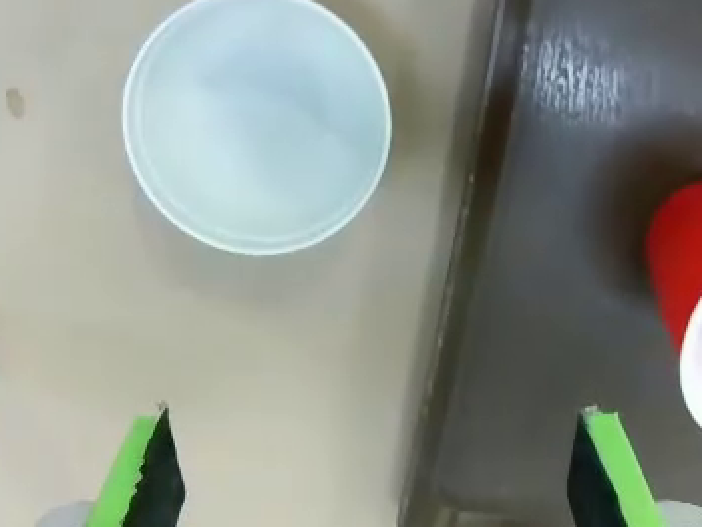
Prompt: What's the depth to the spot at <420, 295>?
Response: 36.6 cm.

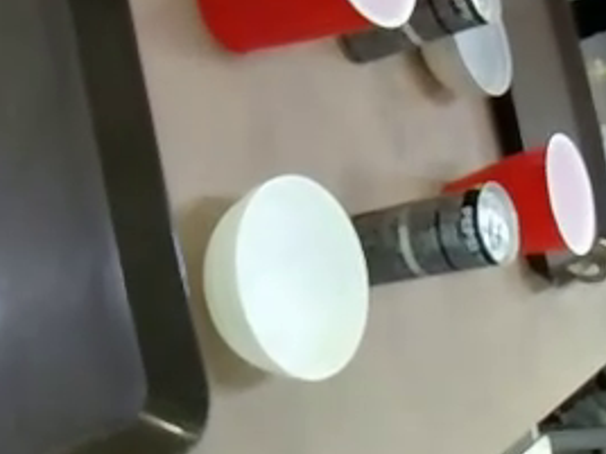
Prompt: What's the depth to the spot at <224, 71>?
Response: 51.6 cm.

